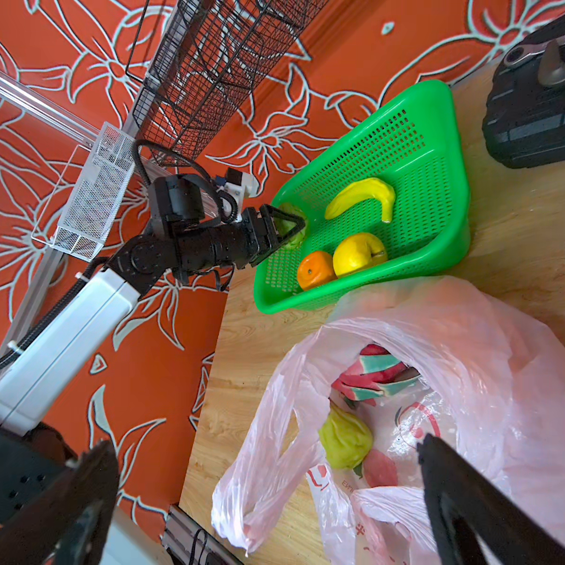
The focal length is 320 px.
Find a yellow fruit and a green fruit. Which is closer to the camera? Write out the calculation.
Yellow fruit: at (360, 252), depth ≈ 44.4 cm
Green fruit: at (282, 224), depth ≈ 49.4 cm
Depths: 44.4 < 49.4
Closer to the camera: yellow fruit
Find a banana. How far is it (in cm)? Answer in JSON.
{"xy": [367, 189], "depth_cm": 54.0}
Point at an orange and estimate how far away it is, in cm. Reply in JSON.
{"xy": [316, 267], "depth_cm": 54.1}
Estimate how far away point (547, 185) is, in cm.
35.3
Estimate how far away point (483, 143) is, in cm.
43.5
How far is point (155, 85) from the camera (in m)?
0.613
